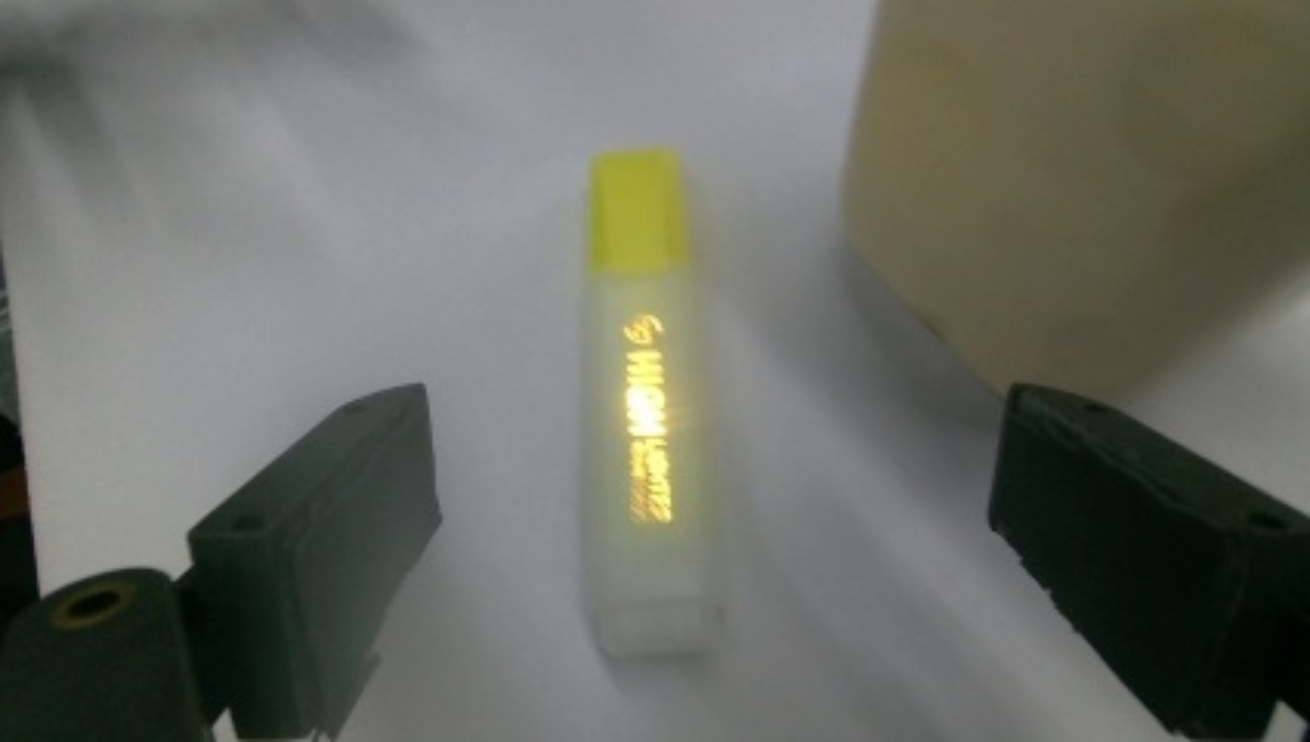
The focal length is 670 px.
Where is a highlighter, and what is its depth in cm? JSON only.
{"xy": [653, 499], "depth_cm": 12.5}
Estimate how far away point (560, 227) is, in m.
0.18
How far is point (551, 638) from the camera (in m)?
0.13
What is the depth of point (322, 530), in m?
0.07
